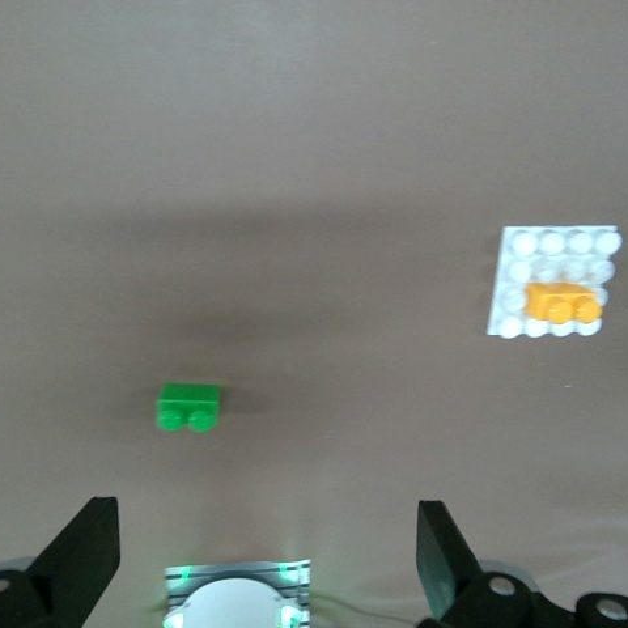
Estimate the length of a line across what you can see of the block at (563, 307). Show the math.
Physical size: about 4.8 cm
Edges: (563, 281), (563, 323)
Size in pixels = 323 - 281 = 42 px
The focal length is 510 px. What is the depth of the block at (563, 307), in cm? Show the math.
Depth = focal length * physical size / size in pixels = 510 * 4.8 / 42 = 58.3 cm
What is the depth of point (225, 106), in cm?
47.6
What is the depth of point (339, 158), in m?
0.505
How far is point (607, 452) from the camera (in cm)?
69.1
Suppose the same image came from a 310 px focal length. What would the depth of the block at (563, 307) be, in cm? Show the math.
Depth = focal length * physical size / size in pixels = 310 * 4.8 / 42 = 35.4 cm
